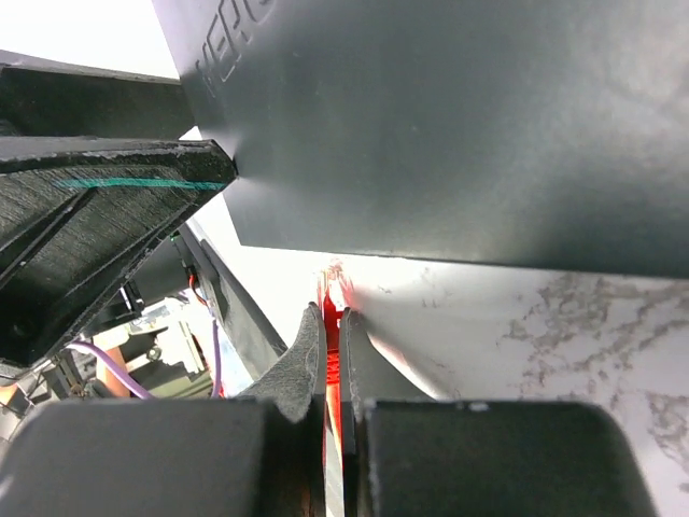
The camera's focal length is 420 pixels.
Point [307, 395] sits 7.4 cm from the camera.
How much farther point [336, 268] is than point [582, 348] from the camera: 7.7 cm.
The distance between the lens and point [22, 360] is 11.3 cm.
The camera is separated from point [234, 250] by 29.2 cm.
